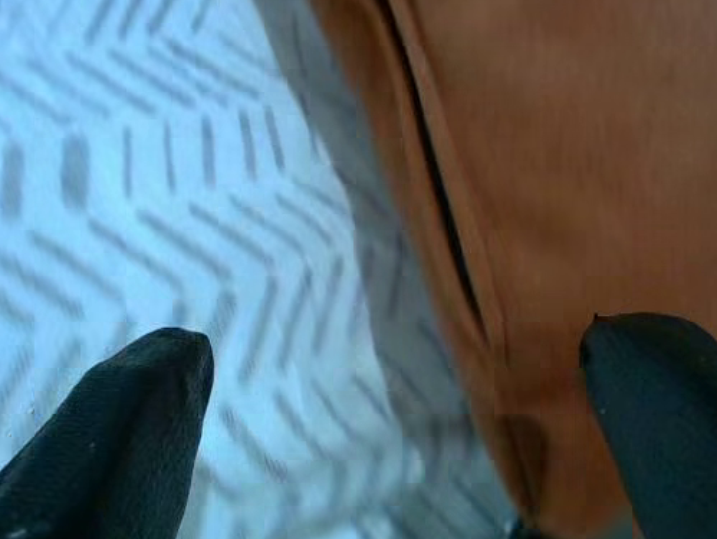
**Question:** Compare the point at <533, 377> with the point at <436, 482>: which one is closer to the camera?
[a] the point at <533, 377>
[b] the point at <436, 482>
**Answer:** a

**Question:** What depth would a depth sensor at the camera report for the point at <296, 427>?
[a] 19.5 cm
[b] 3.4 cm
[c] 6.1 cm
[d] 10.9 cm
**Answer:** a

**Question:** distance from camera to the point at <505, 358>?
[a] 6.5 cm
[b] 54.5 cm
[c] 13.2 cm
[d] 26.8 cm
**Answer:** c

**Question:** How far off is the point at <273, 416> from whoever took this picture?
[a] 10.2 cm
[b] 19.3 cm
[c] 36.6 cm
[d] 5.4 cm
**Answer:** b

